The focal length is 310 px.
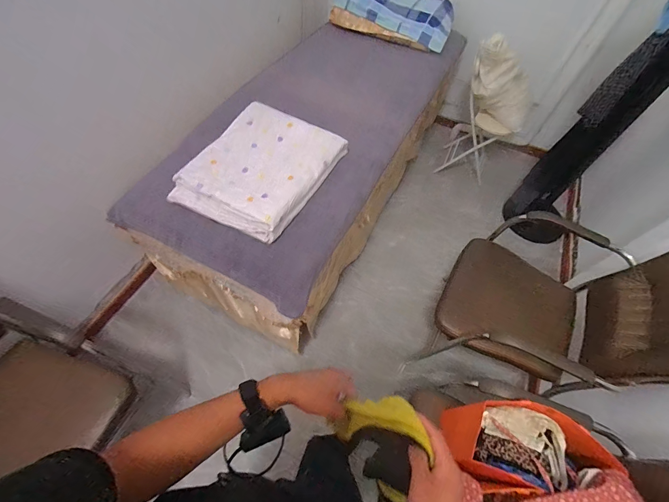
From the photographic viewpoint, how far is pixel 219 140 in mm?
1115

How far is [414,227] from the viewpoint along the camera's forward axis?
199.6 centimetres

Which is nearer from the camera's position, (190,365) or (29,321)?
(29,321)

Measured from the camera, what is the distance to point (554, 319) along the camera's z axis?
3.578ft

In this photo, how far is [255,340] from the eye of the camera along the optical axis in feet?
5.353

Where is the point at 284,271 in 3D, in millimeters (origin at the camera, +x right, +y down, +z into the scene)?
(-152, 64, 962)

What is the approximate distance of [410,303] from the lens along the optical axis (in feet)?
5.571

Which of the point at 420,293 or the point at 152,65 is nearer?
the point at 152,65

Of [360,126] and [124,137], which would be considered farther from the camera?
[360,126]

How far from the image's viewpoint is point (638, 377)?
0.838 meters

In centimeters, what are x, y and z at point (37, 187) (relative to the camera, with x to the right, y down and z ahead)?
(-76.3, -16.3, 81.0)

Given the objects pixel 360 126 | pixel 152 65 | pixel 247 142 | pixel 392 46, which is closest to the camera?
pixel 152 65

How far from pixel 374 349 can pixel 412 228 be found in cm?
82.1

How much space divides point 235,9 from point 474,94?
1.217m

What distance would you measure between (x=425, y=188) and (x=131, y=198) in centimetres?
175.0

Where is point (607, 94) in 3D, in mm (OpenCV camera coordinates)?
(1054, -602, 1215)

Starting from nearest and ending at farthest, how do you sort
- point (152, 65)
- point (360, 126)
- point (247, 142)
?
point (152, 65)
point (247, 142)
point (360, 126)

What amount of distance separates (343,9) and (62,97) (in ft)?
4.901

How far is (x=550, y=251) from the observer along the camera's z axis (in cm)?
189.0

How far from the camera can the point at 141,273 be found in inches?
63.31

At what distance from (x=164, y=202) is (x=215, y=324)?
828 millimetres

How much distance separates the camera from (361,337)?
156.7 cm

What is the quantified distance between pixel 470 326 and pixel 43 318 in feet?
4.671
